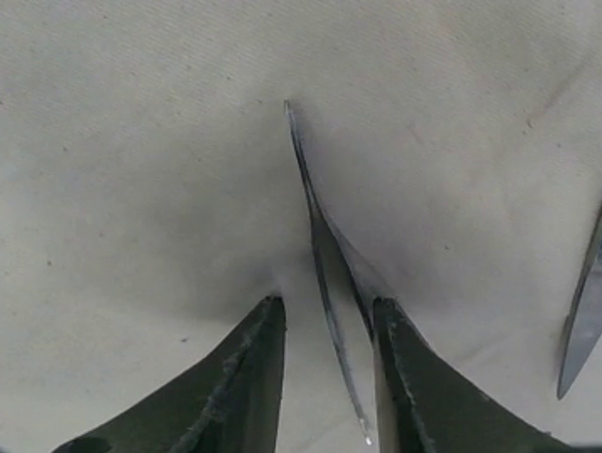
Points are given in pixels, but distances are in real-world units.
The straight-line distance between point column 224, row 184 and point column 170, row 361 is 2 inches.
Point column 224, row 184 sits 5 inches from the camera.
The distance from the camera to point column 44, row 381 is 6 inches.
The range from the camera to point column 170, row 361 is 6 inches.
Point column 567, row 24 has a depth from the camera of 4 inches.
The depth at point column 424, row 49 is 5 inches.
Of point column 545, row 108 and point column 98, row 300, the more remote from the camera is point column 98, row 300.
